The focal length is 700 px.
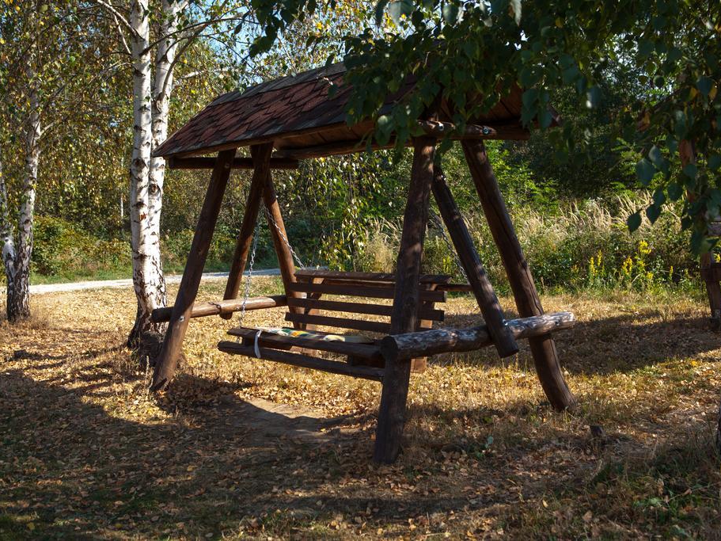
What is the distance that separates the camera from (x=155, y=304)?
7664mm

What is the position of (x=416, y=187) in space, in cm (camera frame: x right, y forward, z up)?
(38, 479, 56)

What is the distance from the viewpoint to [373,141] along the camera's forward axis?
21.2ft

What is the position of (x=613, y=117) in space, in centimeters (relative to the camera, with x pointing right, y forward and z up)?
(128, 357, 77)

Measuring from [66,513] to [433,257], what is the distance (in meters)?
10.3

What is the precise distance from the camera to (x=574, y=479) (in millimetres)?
3919

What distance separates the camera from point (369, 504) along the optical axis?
3958 millimetres

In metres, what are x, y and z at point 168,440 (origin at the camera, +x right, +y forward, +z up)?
(-1.48, 5.43, -1.32)

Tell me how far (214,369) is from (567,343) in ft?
12.9

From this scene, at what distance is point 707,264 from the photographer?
25.3ft

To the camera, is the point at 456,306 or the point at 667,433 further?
the point at 456,306

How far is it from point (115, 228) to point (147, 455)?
71.2ft

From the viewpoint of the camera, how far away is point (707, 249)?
257 centimetres

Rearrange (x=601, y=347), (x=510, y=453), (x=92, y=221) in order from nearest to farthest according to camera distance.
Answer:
(x=510, y=453) < (x=601, y=347) < (x=92, y=221)

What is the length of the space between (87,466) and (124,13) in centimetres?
571

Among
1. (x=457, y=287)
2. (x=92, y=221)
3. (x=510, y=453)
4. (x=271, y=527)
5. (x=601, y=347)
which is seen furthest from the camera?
(x=92, y=221)

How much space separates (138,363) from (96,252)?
48.2ft

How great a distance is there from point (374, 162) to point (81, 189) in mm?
16105

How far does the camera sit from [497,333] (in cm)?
491

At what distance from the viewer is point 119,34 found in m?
7.89

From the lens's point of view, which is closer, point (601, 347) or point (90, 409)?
point (90, 409)

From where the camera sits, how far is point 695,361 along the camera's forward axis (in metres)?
6.66

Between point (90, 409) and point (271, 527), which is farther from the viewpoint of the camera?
point (90, 409)
